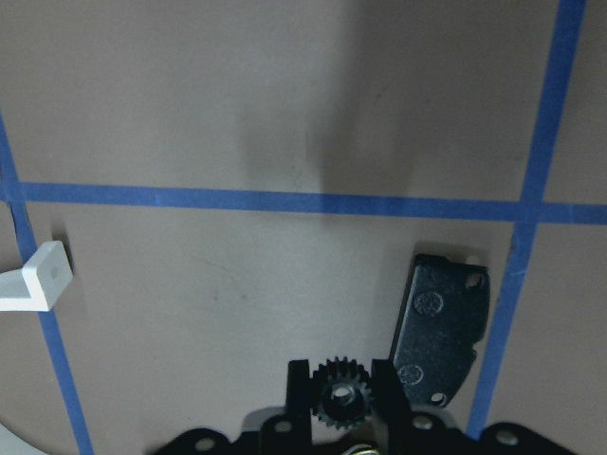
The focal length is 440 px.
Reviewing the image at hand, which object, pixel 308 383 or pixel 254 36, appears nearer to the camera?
pixel 308 383

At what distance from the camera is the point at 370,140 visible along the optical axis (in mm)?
194

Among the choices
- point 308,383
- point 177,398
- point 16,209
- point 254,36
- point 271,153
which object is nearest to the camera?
point 308,383

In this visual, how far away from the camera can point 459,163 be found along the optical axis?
0.645 feet

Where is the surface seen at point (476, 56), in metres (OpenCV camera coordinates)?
(0.066, -0.068, 0.176)

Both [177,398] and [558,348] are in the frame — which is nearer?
[558,348]

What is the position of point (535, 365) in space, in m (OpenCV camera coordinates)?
(0.124, 0.077, 0.245)

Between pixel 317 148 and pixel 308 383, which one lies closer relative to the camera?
pixel 308 383

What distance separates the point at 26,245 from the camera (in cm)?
22.9

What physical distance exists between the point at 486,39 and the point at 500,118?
3.3cm

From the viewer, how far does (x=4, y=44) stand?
18.5 cm

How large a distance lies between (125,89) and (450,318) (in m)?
0.18

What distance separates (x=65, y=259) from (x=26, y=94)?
8.2 centimetres

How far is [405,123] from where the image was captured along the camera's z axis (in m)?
0.19

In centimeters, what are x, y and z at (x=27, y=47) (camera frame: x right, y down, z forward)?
(-11.9, -7.5, 18.5)

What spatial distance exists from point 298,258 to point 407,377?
8.9 centimetres

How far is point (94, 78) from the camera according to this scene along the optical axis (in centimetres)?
18.9

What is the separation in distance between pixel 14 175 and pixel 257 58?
0.431 ft

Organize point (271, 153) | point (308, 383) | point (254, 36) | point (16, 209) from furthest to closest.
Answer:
point (16, 209) → point (271, 153) → point (254, 36) → point (308, 383)

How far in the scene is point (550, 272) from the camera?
0.720ft

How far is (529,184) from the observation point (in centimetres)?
19.9

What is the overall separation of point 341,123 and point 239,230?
72 mm

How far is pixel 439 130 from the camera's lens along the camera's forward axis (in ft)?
0.62
